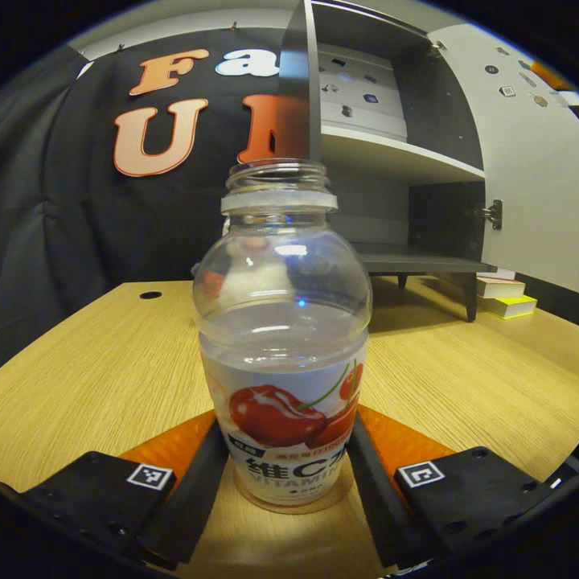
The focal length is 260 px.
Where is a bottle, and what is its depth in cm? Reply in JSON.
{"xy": [280, 284], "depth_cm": 8.1}
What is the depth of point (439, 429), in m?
0.185
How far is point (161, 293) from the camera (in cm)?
59.4
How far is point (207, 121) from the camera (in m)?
0.588
